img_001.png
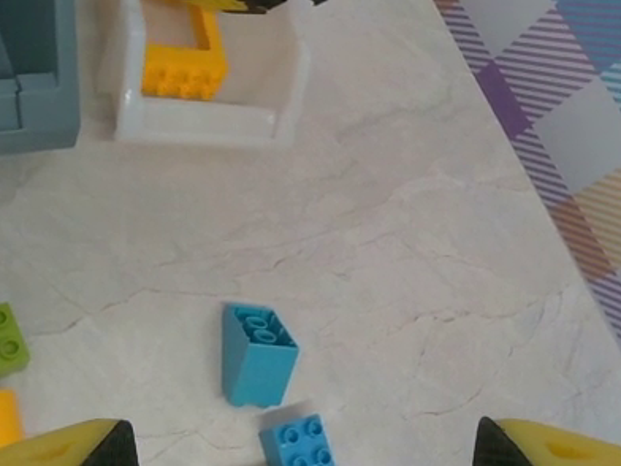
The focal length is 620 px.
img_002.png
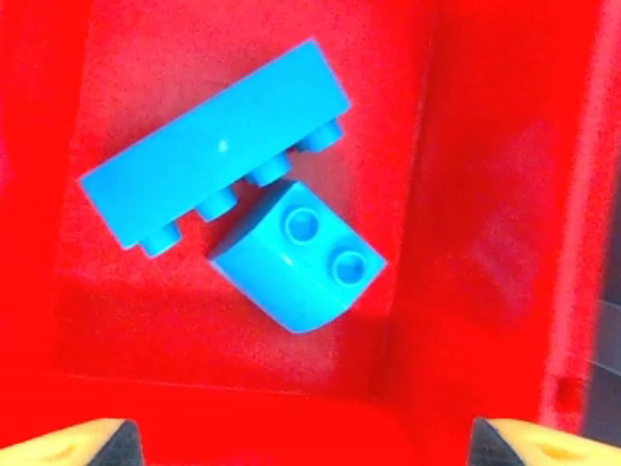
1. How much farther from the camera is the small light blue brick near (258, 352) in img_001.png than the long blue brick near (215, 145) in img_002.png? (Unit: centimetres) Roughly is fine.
20cm
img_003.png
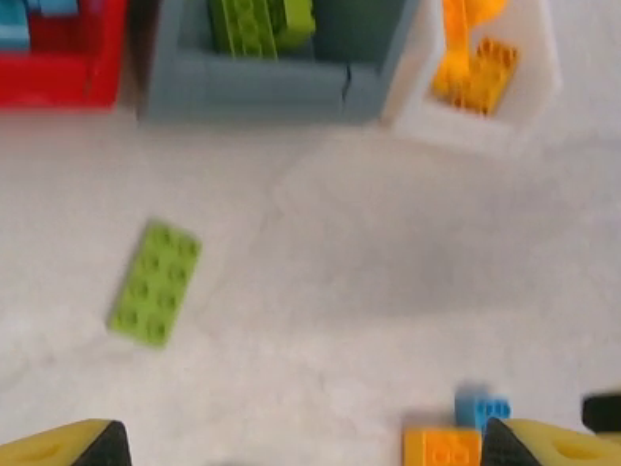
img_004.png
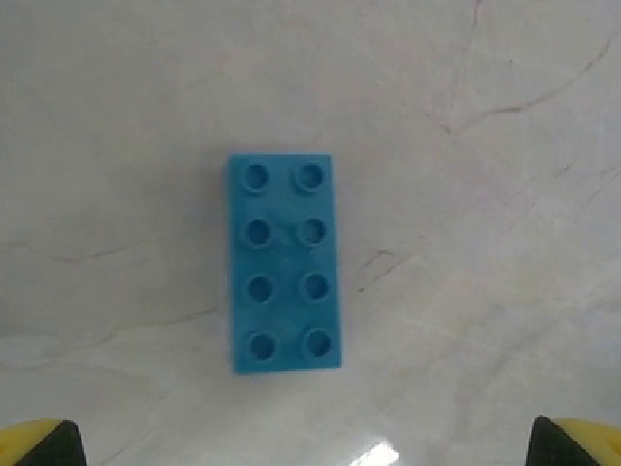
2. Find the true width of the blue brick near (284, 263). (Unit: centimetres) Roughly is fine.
3cm
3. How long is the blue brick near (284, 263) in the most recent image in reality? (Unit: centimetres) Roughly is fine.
6cm
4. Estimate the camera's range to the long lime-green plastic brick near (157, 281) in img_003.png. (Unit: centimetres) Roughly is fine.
34cm
